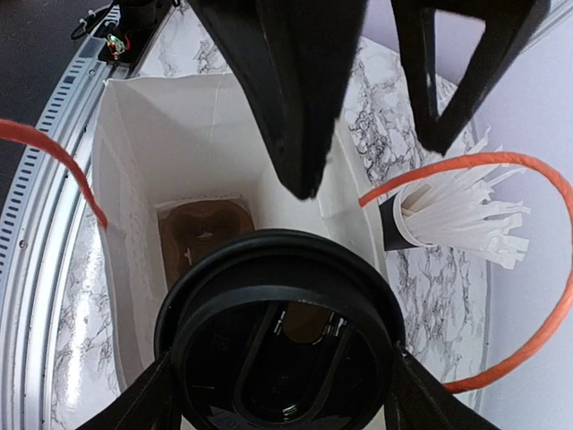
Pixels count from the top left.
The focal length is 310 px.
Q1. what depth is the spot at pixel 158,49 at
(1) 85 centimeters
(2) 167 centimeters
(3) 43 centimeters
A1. (3) 43 centimeters

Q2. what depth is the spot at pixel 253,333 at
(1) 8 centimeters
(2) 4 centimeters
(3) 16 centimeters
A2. (1) 8 centimeters

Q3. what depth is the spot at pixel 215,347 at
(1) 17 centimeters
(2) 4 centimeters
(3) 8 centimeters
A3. (3) 8 centimeters

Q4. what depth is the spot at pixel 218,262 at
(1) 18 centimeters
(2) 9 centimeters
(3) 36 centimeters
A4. (2) 9 centimeters

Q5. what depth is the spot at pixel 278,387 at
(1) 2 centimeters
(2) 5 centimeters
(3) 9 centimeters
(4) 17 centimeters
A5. (3) 9 centimeters

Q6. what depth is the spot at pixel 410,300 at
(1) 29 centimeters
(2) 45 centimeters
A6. (2) 45 centimeters

